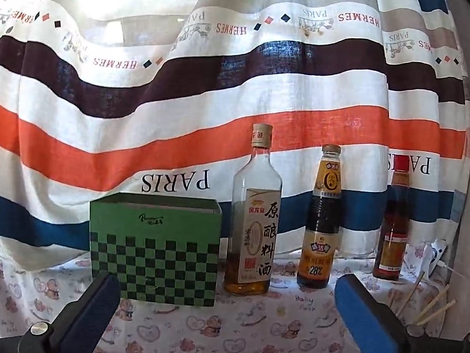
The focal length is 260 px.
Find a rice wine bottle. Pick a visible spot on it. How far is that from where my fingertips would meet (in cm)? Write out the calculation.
Where the fingertips would meet: at (224, 266), depth ≈ 13.1 cm
Rice wine bottle: at (254, 218), depth ≈ 35.9 cm
Ahead = object depth − fingertip depth = 35.9 − 13.1 = 22.8 cm
Right of the fingertips ≈ 4.1 cm
Down from the fingertips ≈ -0.9 cm
Straight-line distance = √(ahead² + right² + down²) = √(22.8² + 4.1² + (-0.9)²) = 23.2 cm
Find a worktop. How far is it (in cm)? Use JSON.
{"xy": [248, 339], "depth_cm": 35.9}
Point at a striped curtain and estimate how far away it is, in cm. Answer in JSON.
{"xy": [185, 89], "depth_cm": 36.1}
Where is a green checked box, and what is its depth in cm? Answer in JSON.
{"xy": [156, 251], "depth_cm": 31.4}
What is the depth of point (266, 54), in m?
0.377
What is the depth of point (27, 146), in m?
0.298
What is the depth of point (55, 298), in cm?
32.8
